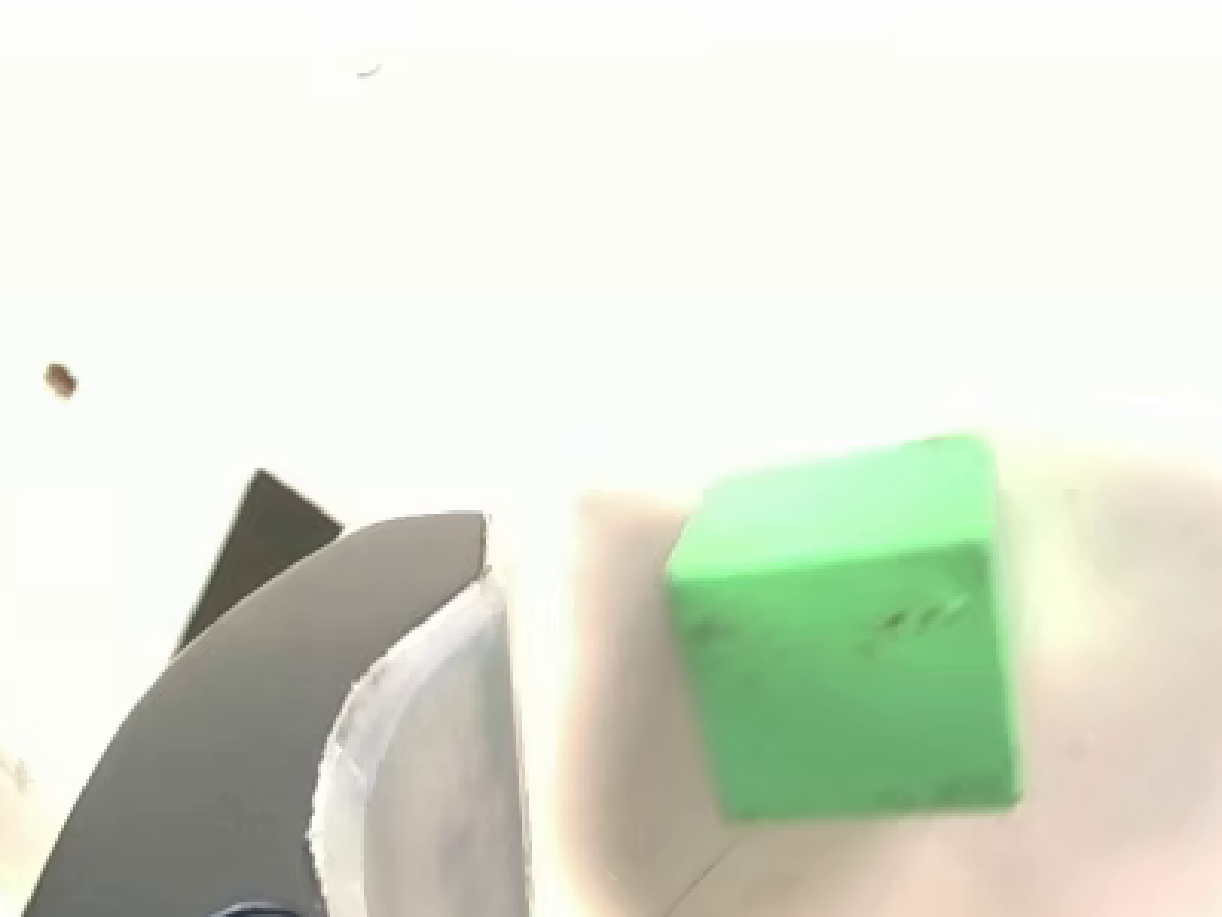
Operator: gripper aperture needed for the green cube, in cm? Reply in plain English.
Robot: The width of the green cube is 3.9cm.
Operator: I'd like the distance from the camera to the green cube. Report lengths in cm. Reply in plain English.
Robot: The z-distance from the camera to the green cube is 14.7cm.
